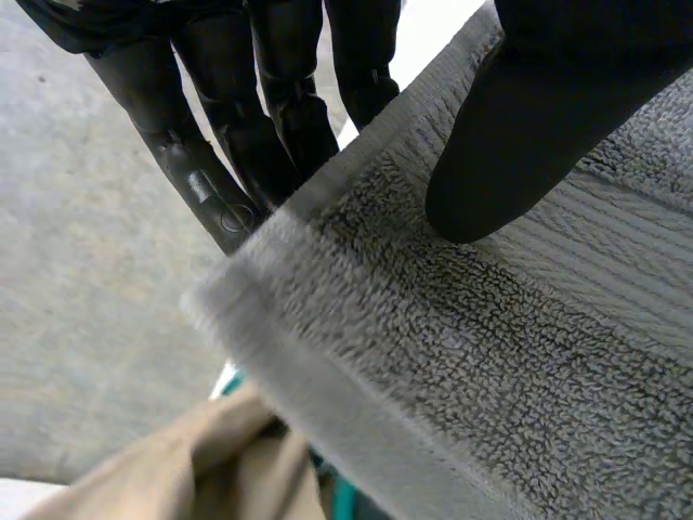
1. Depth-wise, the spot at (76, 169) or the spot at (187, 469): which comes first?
Looking at the spot at (76, 169) and the spot at (187, 469), what sits nearer the lens is the spot at (187, 469).
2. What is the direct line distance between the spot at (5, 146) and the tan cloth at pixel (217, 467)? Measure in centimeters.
The real-world distance between the spot at (5, 146) and the tan cloth at pixel (217, 467) is approximately 43.1 cm.
